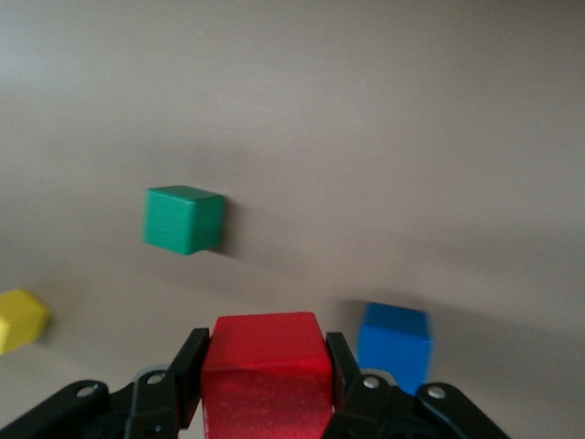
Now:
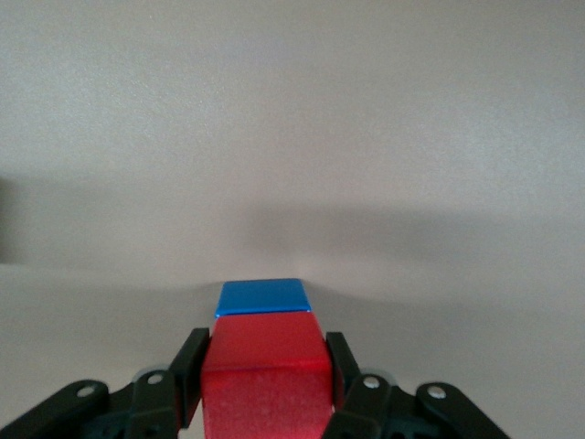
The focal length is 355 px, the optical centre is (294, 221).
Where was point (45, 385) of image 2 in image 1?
hidden
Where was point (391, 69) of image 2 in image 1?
[538, 157]
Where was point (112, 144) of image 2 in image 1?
[308, 192]
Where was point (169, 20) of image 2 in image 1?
[360, 111]
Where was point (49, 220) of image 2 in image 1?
[261, 235]
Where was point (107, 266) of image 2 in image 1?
[290, 271]
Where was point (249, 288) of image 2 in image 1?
[387, 310]
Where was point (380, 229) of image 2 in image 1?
[505, 287]
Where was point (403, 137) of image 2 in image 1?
[541, 215]
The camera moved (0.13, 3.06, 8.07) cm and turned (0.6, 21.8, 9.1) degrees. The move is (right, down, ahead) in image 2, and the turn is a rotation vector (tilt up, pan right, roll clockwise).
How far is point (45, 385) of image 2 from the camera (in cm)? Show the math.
Match in image 1: hidden, so can't triangulate
Depth ≈ 22.8 cm
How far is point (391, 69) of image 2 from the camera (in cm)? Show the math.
Match in image 1: (538, 157)
Lens distortion: small
With the camera's turn undone = (538, 157) rotated by (-0.6, -21.8, -9.1) degrees = (364, 148)
Parallax in y = 148 - 69 = 79 px
Pixels from centre = 148 - 221 = -73 px
Depth = (focal length · move down - pixels from centre · move ahead) / parallax = (355 · 3.06 - (-73) · 8.07) / 79 = (1086.3 - (-589.11)) / 79 = 1675.41 / 79 = 21.2 cm
